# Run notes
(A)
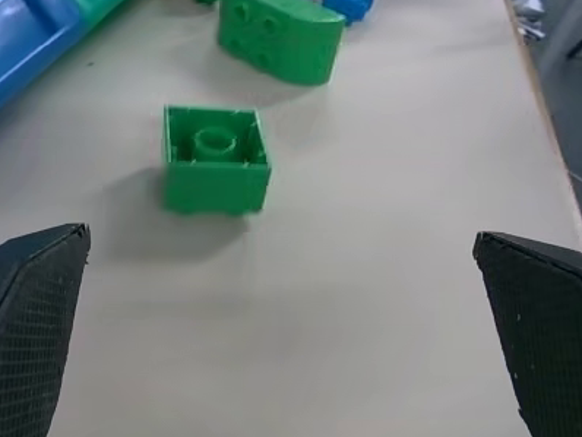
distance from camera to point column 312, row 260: 7 inches.
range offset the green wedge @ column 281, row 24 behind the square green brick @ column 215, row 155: 3 inches.
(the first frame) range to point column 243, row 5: 10 inches.
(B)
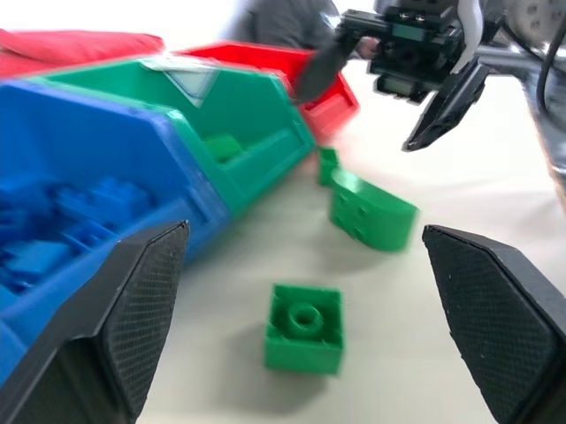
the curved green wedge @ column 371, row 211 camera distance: 8 inches.
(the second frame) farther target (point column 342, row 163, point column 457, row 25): Point column 342, row 163.
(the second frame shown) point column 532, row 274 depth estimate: 3 inches.
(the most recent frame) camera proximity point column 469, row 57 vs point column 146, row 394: Point column 146, row 394.
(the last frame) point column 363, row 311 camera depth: 7 inches.
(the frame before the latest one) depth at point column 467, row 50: 13 inches.
